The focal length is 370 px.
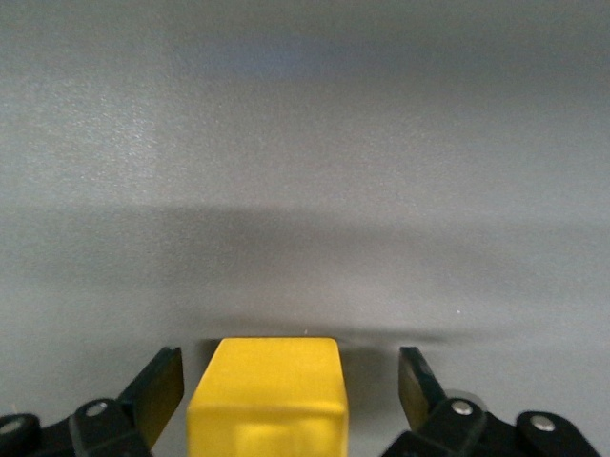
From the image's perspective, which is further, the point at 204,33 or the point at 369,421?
the point at 369,421

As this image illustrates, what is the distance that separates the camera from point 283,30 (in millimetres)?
144

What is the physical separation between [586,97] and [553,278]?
0.249ft

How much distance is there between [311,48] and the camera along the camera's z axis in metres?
0.145

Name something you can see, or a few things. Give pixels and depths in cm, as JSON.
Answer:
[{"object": "block", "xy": [268, 395], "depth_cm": 11.5}]

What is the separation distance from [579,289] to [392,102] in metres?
0.115

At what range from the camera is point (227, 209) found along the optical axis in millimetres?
151

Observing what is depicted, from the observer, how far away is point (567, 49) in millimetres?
147

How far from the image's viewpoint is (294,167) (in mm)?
150

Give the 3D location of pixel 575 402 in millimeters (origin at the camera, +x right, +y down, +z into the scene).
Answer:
(121, 78, 165)

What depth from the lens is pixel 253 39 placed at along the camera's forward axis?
5.66 inches

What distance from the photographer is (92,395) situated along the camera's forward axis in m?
0.160

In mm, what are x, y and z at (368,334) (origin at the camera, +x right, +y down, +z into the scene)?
(26, 45, 159)

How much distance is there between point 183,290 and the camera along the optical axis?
6.11 inches

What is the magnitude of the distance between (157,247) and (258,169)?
0.173 feet

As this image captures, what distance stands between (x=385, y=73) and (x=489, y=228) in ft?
0.252
